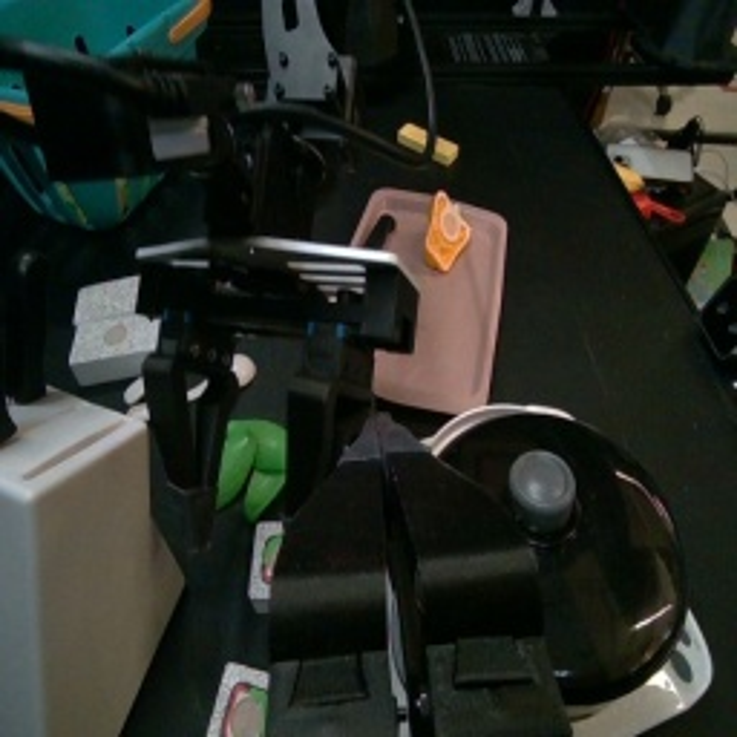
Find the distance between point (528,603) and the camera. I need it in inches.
The depth is 2.8 inches.
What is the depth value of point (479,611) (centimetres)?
Looks like 7.0 centimetres.
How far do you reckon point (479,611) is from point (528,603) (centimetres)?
I'd say 0.8 centimetres.
